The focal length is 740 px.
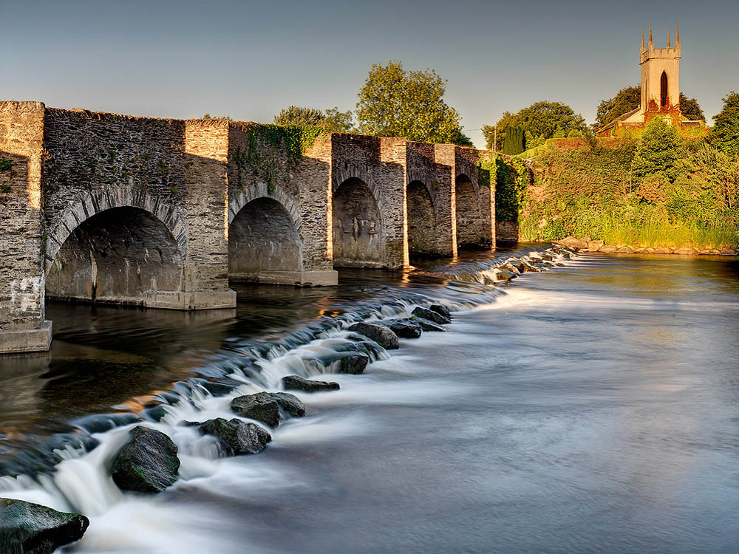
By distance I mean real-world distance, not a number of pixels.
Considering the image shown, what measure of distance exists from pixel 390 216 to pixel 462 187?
9.35 meters

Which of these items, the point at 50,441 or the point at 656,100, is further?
the point at 656,100

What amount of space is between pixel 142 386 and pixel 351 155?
41.5ft

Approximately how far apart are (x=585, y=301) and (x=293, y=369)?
405 inches

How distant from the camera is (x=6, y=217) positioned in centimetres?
976

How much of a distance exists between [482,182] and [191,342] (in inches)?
876

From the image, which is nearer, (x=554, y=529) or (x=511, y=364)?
(x=554, y=529)

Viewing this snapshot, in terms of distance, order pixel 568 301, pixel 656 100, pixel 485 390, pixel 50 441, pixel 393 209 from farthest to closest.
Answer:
pixel 656 100, pixel 393 209, pixel 568 301, pixel 485 390, pixel 50 441

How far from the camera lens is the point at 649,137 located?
35.6m

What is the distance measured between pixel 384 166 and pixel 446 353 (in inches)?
431

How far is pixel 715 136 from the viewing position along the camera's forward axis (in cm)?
3466

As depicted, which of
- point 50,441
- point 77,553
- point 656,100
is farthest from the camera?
point 656,100

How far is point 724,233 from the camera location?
31.3 metres

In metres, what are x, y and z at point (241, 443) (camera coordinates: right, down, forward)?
(-1.21, 1.58, 6.99)

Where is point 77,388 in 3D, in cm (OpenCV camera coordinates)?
(-323, 124, 819)

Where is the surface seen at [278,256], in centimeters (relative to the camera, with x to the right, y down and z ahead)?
(-216, -48, 1759)

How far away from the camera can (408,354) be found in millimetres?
11750

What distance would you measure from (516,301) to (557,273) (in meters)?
6.77

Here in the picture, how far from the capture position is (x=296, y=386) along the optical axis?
9203 mm

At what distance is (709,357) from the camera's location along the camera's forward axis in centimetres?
1177

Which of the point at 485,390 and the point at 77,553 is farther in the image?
the point at 485,390

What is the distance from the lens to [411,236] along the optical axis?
87.6ft

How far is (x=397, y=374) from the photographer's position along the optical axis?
10.4 metres
